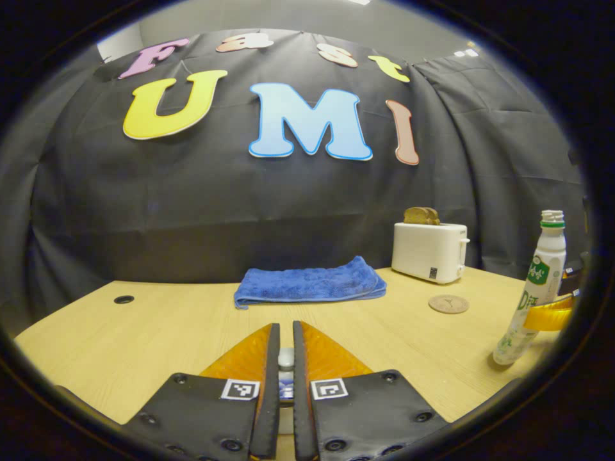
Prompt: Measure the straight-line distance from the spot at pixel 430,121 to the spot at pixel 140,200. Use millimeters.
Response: Roughly 1196mm.

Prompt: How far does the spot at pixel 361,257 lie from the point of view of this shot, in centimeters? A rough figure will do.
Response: Its depth is about 63cm.

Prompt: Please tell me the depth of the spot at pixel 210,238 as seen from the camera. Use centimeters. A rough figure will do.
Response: I'd estimate 51cm.

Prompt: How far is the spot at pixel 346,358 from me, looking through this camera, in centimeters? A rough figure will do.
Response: About 9cm from the camera.

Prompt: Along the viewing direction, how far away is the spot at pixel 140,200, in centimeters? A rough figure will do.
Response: Depth: 44cm.

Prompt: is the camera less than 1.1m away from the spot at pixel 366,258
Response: yes

